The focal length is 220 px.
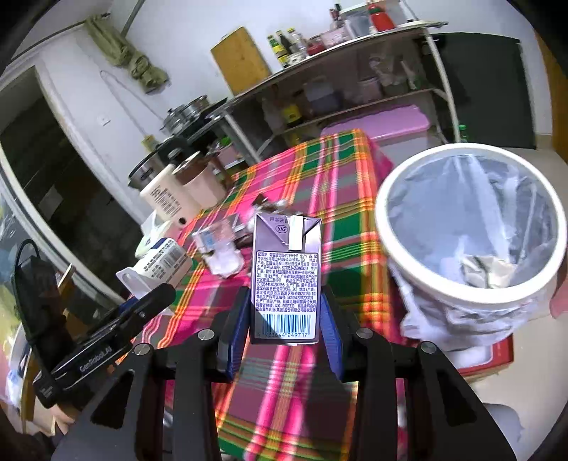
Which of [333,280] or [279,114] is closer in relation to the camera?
[333,280]

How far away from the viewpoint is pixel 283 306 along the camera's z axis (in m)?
0.106

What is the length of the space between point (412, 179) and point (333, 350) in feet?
0.880

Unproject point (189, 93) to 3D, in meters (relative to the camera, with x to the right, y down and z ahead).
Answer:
(-0.702, -1.104, 1.280)

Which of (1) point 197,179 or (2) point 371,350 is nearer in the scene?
(2) point 371,350

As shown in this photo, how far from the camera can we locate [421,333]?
178 mm

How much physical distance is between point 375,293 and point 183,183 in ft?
1.566

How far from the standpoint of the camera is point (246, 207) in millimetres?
423

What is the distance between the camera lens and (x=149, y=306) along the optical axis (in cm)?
14.5

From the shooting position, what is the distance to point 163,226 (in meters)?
0.491

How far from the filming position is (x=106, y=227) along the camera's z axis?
2041mm

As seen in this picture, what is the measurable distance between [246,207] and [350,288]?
0.292 metres

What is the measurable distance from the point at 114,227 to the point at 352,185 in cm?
285.2

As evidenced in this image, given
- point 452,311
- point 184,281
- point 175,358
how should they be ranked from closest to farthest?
point 175,358 < point 452,311 < point 184,281

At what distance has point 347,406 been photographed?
0.387ft

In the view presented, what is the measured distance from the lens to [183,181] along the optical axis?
472 millimetres

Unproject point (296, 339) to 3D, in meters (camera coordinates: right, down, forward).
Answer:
(0.007, 0.053, 0.106)

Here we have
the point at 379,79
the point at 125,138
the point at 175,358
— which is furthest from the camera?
the point at 125,138

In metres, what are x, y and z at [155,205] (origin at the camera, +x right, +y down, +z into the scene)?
(-0.335, -0.087, 0.505)

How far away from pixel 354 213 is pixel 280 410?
0.729ft

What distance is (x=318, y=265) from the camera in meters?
0.111

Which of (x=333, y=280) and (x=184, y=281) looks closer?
(x=333, y=280)

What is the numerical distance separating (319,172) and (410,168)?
16.3cm
